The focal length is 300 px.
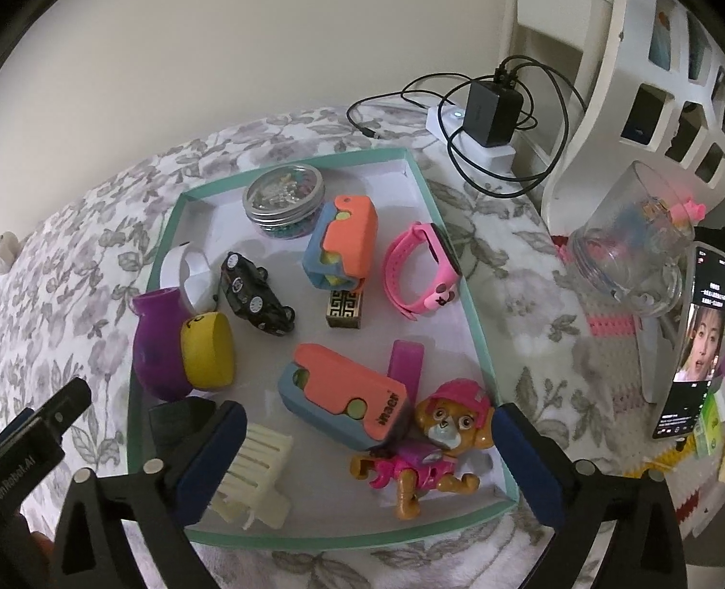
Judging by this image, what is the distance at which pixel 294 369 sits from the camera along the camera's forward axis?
0.533 ft

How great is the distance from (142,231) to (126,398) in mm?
196

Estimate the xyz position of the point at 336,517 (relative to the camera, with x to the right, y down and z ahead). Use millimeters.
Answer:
(-15, 127, 134)

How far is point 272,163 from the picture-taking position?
30.5cm

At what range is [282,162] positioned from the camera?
12.04 inches

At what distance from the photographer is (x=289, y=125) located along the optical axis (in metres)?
0.358

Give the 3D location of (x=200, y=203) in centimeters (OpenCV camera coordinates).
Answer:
(-16.8, -9.7, 26.6)

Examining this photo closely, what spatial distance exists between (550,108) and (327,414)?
0.620m

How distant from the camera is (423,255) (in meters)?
0.222

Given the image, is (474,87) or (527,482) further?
(474,87)

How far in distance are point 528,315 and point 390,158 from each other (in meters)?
0.187

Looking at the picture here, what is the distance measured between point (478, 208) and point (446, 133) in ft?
0.369

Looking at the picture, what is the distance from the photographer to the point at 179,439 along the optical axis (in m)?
0.133

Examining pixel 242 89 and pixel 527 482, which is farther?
pixel 242 89

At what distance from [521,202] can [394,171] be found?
0.431ft

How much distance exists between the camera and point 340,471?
14.9 cm

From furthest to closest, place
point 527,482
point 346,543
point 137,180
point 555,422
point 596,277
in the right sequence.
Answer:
point 137,180 > point 596,277 > point 555,422 > point 346,543 > point 527,482

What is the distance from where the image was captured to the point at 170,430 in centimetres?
13.5

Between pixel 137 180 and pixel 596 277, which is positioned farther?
pixel 137 180

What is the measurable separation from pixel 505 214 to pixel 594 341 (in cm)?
13.9

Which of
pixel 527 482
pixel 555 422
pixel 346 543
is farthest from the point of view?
pixel 555 422

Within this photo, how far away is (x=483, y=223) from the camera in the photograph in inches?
9.51

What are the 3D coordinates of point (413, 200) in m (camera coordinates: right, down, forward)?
(0.045, -0.085, 0.254)
